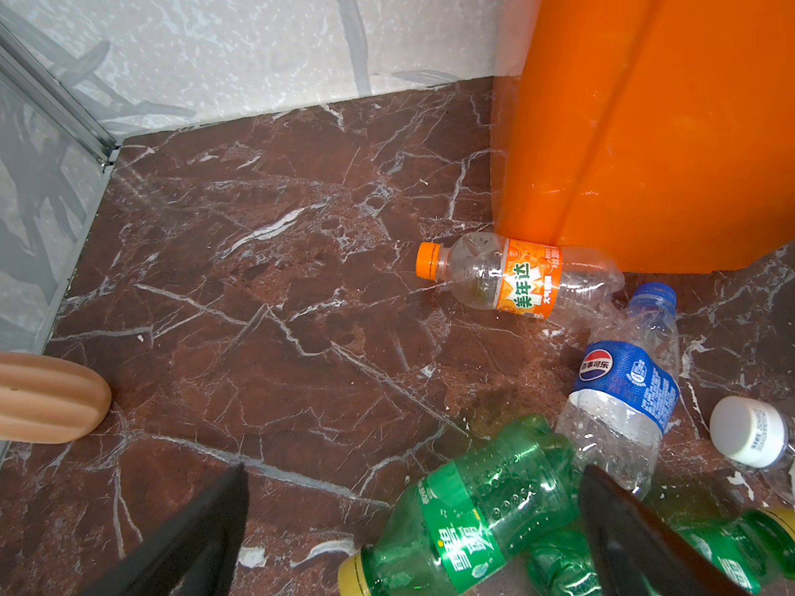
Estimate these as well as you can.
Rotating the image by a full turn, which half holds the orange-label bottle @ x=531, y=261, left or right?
Right.

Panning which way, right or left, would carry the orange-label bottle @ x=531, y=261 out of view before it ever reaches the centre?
Left.

